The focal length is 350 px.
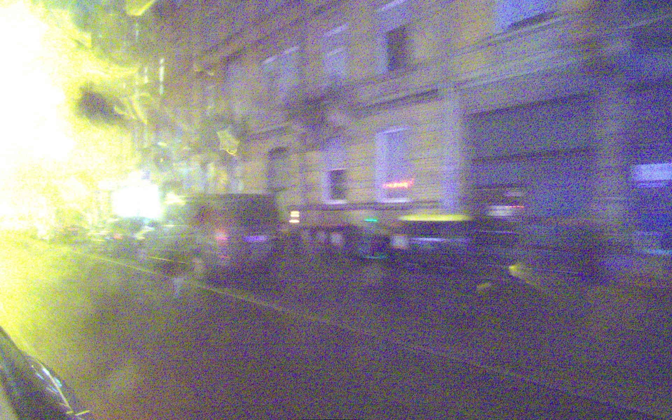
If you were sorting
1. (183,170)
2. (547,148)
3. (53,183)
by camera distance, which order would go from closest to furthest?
1. (547,148)
2. (183,170)
3. (53,183)

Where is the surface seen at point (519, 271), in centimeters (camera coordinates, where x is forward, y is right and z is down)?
(763, 413, 132)

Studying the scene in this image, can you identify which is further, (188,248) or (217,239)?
(188,248)

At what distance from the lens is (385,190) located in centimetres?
1038

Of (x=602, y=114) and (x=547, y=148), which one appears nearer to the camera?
(x=602, y=114)

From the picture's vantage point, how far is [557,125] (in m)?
7.48

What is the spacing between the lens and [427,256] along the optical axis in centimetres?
766

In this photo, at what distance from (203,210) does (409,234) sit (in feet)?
15.9

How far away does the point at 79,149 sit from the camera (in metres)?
31.3

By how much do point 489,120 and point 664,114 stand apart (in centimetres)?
304

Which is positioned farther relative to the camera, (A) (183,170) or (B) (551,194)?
(A) (183,170)

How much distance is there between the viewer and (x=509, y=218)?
26.6ft

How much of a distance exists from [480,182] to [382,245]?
3.13 m

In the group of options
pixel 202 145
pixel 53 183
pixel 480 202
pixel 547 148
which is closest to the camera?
pixel 547 148

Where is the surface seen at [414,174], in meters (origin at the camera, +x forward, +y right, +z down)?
(9.41, 2.25, -0.90)

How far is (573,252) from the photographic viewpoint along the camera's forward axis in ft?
23.9

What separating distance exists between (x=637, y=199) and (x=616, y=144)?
1.09 m

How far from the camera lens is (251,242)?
7.66 meters

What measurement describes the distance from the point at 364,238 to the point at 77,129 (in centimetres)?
2997

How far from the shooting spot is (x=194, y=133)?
17.6m

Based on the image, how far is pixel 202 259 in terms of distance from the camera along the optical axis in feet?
25.3

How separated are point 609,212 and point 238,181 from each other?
13.2 meters

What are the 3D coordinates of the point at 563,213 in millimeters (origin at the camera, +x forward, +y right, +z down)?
(7391, 4932, 100)
